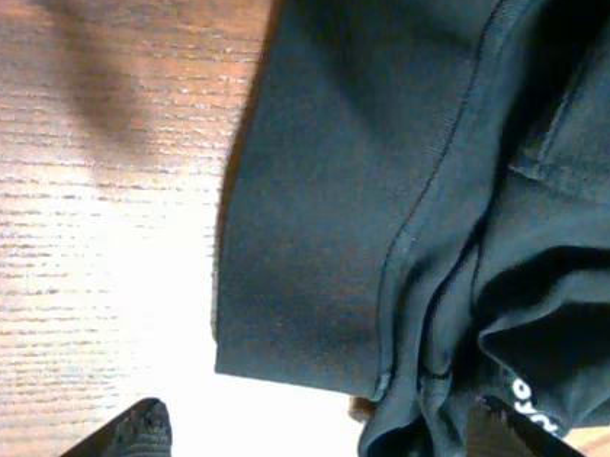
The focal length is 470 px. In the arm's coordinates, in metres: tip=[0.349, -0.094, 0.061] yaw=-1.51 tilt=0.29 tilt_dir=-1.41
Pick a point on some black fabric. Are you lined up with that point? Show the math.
Black fabric: pixel (501, 232)
Going straight down, the gripper lands at: (256, 270)
Gap right in the image ≈ 0.084 m
Gap up in the image ≈ 0.010 m
Image right, in the arm's axes = (cos(yaw), sin(yaw)) = (cos(-1.51), sin(-1.51)) = (0.061, -0.998)
Image up, in the arm's axes = (-sin(yaw), cos(yaw)) = (0.998, 0.061)
Move = gap right × image right + gap up × image up = 0.084 × (0.061, -0.998) + 0.010 × (0.998, 0.061) = (0.015, -0.083) m
New position = tip + move = (0.349, -0.094) + (0.015, -0.083) = (0.364, -0.177) m
Distance to move = √(0.015² + (-0.083)²) = 0.084 m
Lined up (within 0.02 m)? 0.084 ≥ 0.02, so no
